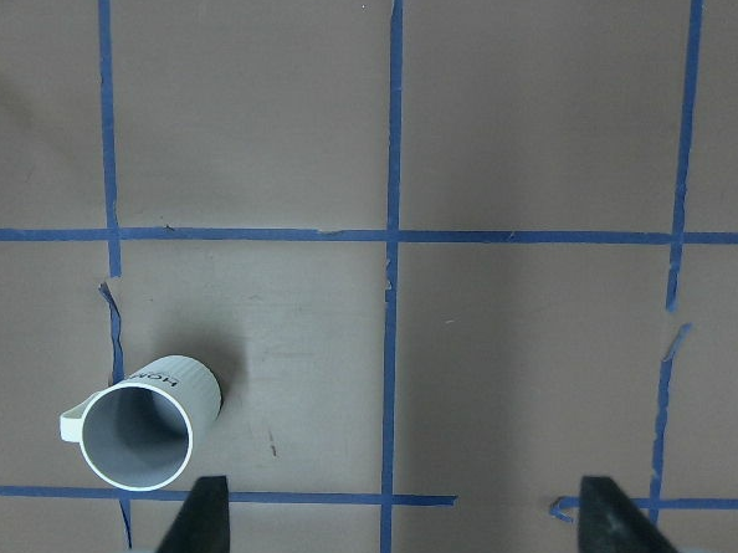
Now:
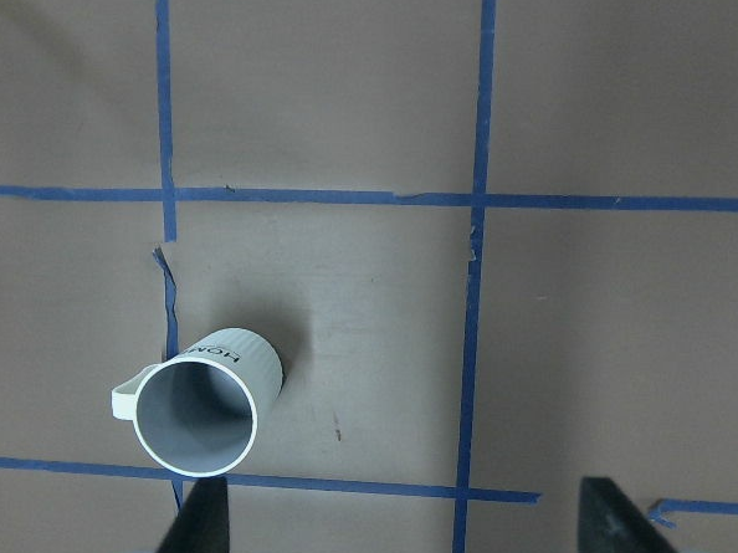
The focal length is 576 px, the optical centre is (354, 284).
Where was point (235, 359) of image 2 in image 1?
[173, 384]
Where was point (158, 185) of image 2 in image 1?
[104, 226]
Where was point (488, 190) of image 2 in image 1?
[401, 227]
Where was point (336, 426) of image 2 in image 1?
[271, 443]
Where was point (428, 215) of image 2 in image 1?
[348, 250]
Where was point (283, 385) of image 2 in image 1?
[222, 407]
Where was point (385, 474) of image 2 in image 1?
[317, 485]
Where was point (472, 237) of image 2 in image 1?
[388, 269]
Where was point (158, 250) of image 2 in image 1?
[104, 285]
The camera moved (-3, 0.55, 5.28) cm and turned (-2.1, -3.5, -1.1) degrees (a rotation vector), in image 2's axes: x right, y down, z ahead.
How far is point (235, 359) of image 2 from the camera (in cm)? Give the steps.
In image 1: (173, 384)
Lens distortion: small
With the camera's turn undone = (173, 384) rotated by (2.1, 3.5, 1.1) degrees = (210, 358)
Shift in x = 210 − 235 = -25 px
Pixels from centre = 210 − 354 = -144 px
Depth = (focal length × move right − pixels from centre × move ahead) / shift = (576 × (-3) − (-144) × 5.28) / (-25) = (-1728 − (-760.32)) / (-25) = -967.68 / (-25) = 38.7 cm
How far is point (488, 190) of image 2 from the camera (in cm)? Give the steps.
In image 1: (401, 227)
Lens distortion: small
With the camera's turn undone = (401, 227) rotated by (2.1, 3.5, 1.1) degrees = (438, 206)
Shift in x = 438 − 488 = -50 px
Pixels from centre = 438 − 354 = 84 px
Depth = (focal length × move right − pixels from centre × move ahead) / shift = (576 × (-3) − 84 × 5.28) / (-50) = (-1728 − 443.52) / (-50) = -2171.52 / (-50) = 43.4 cm
